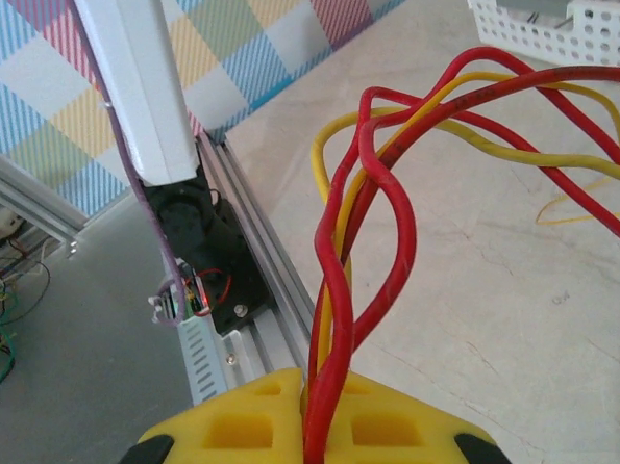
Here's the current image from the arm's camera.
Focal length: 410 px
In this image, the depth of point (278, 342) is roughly 39 cm.
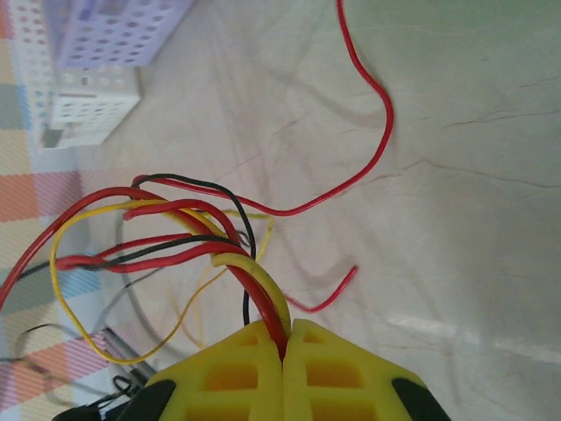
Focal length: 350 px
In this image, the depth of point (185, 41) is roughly 29 cm.
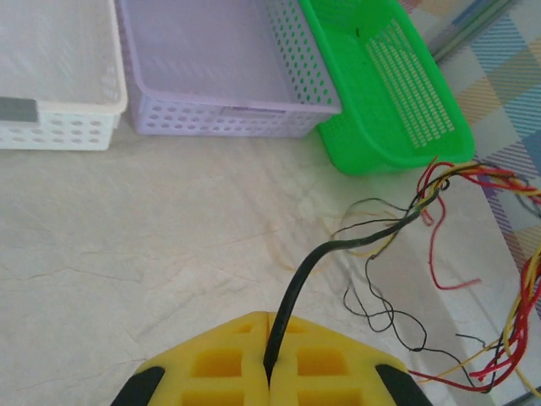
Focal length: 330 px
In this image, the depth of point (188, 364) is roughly 6 cm.
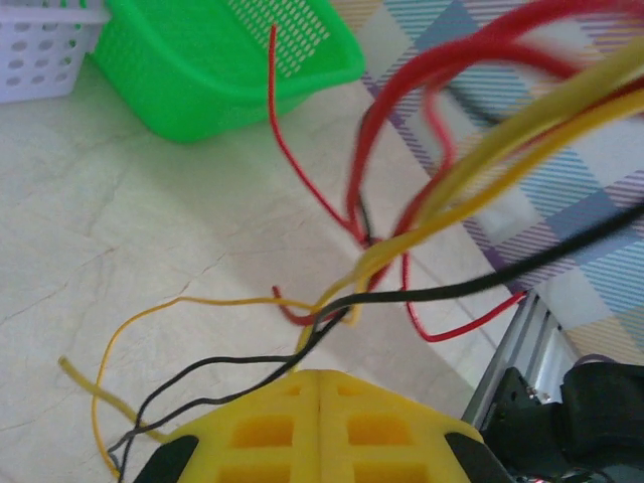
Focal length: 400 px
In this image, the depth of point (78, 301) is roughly 23 cm.
